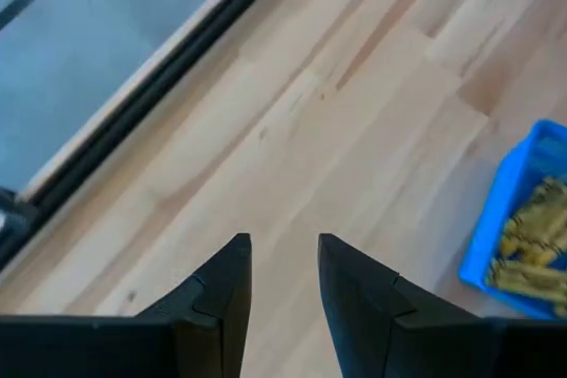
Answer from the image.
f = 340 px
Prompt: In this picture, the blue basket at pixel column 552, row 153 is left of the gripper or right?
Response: right

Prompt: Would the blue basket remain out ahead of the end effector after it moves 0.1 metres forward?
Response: yep

